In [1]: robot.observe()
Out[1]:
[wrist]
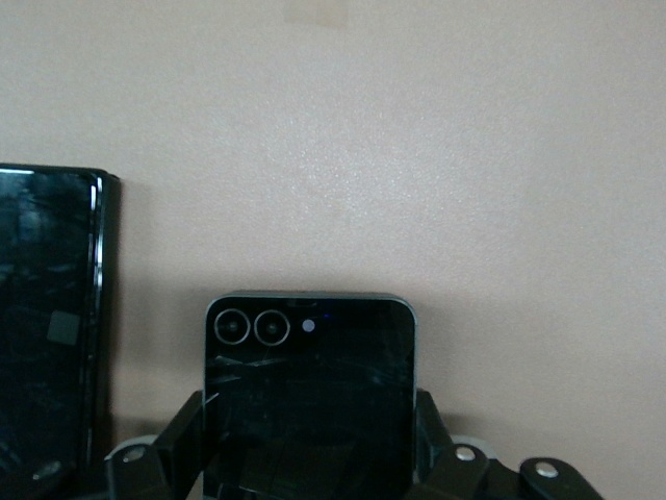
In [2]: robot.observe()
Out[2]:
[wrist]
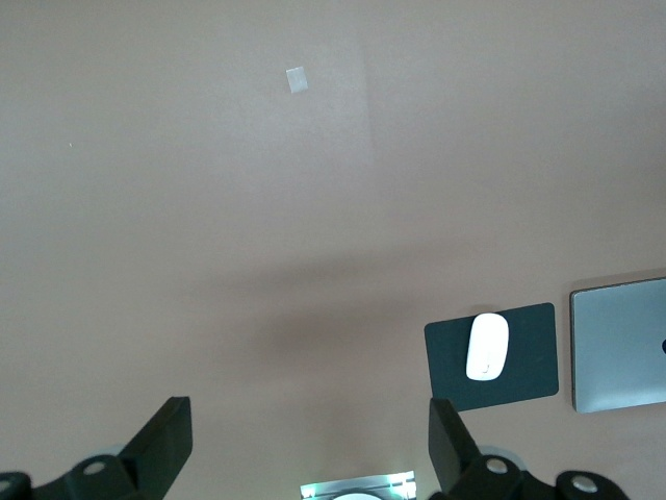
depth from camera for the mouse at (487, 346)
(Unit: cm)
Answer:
Looks like 62.6 cm.
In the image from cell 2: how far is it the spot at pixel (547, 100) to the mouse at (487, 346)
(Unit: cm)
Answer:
37.0 cm
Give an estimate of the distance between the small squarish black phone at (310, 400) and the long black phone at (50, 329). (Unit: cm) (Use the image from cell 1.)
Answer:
Close to 9.1 cm.
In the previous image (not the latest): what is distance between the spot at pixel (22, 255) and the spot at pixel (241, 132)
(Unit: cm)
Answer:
Roughly 8.5 cm in a straight line.
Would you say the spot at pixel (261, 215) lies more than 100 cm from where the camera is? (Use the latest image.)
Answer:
no
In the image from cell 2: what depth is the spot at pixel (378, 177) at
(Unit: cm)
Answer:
I'd say 57.9 cm.
